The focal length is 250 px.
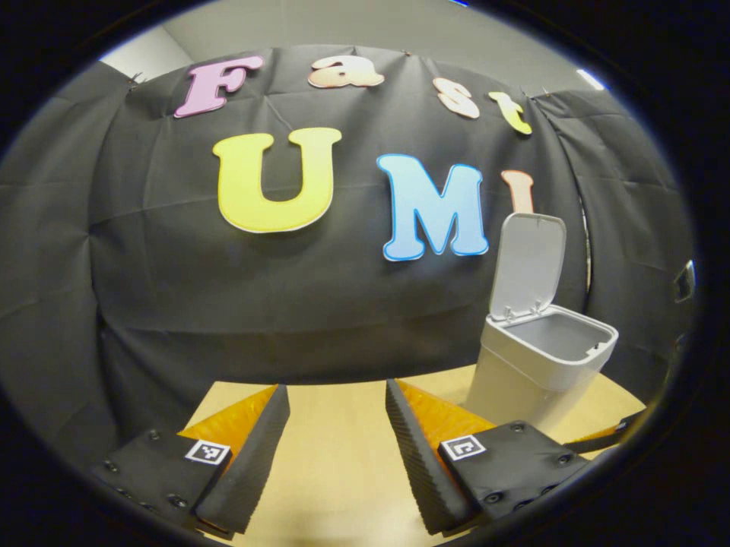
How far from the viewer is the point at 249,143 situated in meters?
0.527

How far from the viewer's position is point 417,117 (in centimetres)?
62.7

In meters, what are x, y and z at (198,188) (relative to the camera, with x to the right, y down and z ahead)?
(-0.444, -0.274, 0.512)

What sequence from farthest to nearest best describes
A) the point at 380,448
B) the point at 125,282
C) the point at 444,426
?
1. the point at 125,282
2. the point at 380,448
3. the point at 444,426

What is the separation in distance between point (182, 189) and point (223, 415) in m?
0.696

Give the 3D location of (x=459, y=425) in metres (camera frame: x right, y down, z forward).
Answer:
(0.047, 0.077, 0.084)

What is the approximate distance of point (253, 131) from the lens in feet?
1.735

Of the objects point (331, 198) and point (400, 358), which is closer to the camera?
point (331, 198)

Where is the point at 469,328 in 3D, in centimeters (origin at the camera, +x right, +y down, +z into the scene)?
(36.1, 20.5, 75.4)

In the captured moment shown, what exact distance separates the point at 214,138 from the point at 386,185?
0.532m

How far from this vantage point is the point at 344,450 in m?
0.367

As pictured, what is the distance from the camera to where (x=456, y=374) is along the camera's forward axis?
0.637 metres

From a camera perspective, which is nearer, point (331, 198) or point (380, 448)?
point (380, 448)

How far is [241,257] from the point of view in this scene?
563 mm

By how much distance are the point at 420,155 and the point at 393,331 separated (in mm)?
599

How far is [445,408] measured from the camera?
0.339 ft

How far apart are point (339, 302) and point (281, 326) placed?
0.172 metres

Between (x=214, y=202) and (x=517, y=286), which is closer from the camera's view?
(x=517, y=286)

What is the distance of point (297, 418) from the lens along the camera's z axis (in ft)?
1.503

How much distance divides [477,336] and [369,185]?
66.2cm

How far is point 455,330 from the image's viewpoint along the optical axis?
2.421 ft

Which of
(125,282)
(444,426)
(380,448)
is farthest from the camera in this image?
(125,282)

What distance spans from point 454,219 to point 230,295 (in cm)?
68.4
